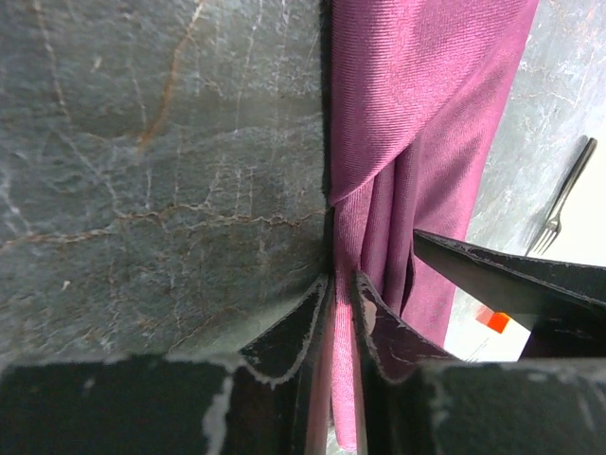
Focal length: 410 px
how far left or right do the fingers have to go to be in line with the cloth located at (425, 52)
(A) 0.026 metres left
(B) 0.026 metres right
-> B
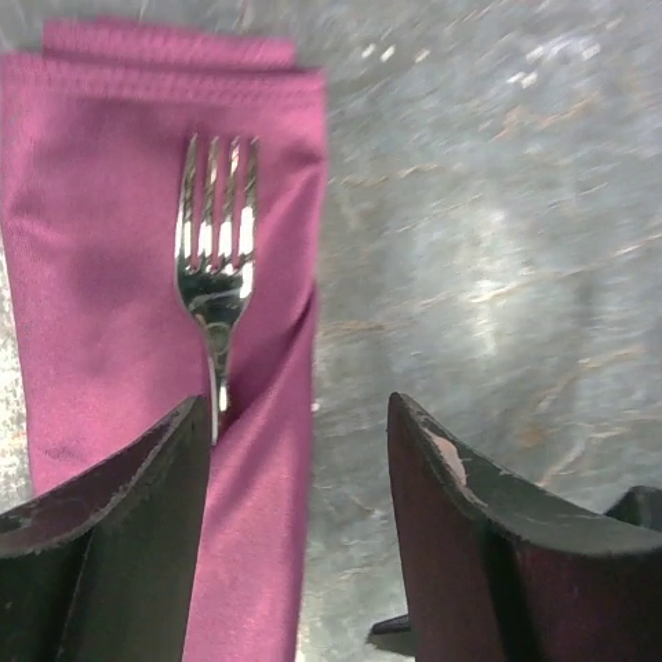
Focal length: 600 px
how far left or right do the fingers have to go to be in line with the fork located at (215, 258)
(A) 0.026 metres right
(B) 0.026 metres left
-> B
